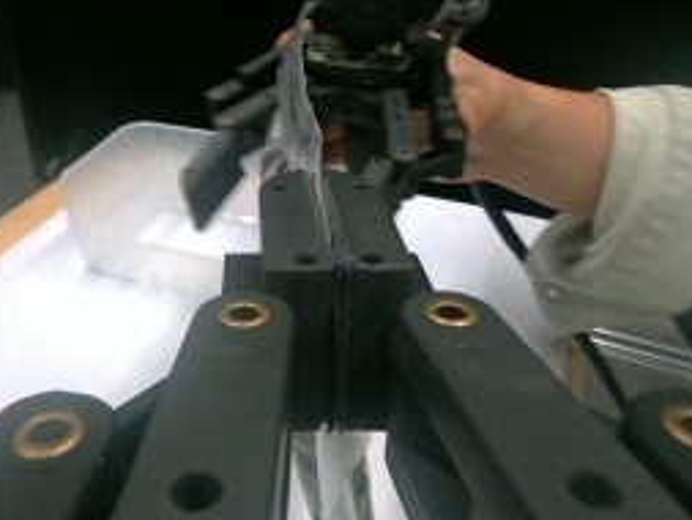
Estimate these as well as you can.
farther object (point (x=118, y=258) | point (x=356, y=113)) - Point (x=118, y=258)
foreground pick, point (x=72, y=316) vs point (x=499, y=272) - Point (x=72, y=316)
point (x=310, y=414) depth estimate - 0.094 m
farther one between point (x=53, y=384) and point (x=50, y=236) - Point (x=50, y=236)
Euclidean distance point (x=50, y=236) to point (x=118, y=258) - 0.121 m
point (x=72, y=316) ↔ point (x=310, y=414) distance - 0.447 m
